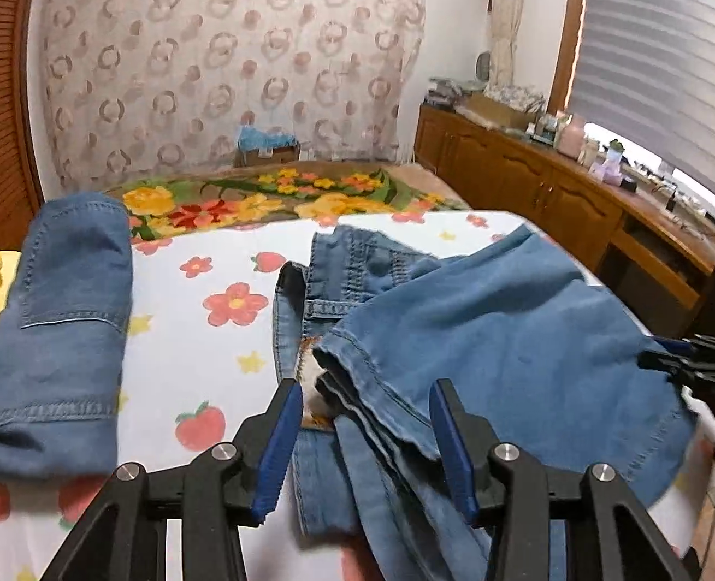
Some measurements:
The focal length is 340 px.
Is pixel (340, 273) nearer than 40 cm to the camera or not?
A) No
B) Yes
B
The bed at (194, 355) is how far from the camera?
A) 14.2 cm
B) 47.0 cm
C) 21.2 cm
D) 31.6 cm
C
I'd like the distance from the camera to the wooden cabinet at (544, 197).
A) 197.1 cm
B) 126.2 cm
B
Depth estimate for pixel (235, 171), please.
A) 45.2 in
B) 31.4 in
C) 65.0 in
A
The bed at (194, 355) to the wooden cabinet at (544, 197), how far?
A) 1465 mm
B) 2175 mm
A
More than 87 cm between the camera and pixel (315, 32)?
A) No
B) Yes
B
